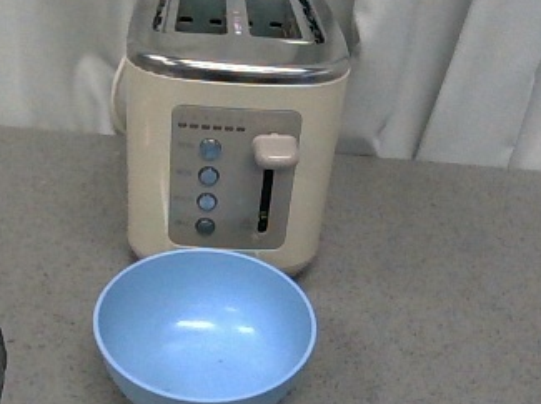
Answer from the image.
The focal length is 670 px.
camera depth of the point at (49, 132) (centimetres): 72.9
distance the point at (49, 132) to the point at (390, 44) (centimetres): 37.6
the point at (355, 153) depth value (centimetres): 74.1
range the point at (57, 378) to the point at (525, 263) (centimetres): 40.6
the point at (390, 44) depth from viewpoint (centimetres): 65.5
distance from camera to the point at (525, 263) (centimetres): 59.8
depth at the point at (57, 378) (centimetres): 41.8
